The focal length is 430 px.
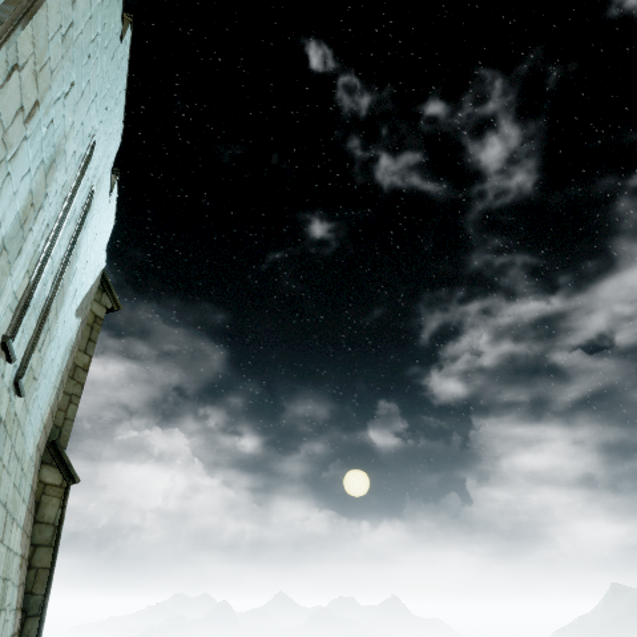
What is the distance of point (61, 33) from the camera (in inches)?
157

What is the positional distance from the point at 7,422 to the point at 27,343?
990 millimetres

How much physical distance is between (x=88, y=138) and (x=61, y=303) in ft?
8.21

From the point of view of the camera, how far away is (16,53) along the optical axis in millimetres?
3105

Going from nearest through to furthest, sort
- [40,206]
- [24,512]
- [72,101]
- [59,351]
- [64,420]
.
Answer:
[40,206] → [72,101] → [24,512] → [59,351] → [64,420]

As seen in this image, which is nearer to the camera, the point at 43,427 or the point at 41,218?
the point at 41,218

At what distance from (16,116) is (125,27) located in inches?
186

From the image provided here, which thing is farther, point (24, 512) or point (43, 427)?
point (43, 427)

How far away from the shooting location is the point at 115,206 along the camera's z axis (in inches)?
394

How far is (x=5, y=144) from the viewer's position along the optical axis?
3.25 metres

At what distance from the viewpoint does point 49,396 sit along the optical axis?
7.22 metres

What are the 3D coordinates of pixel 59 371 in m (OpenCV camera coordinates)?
(-4.91, 1.01, 7.55)

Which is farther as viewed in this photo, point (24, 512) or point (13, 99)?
point (24, 512)

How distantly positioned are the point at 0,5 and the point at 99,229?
5950 mm

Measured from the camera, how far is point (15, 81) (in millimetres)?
3191

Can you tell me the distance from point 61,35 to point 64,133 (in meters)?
1.04

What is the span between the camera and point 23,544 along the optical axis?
6344 mm

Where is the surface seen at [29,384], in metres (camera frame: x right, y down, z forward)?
(-4.07, 0.94, 5.60)

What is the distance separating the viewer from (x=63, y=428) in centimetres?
828

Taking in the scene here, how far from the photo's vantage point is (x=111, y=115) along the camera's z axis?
7120 mm

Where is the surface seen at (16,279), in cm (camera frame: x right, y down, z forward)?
(-314, -38, 418)

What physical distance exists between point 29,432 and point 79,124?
14.9 feet

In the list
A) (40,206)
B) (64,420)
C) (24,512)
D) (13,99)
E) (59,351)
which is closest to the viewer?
(13,99)
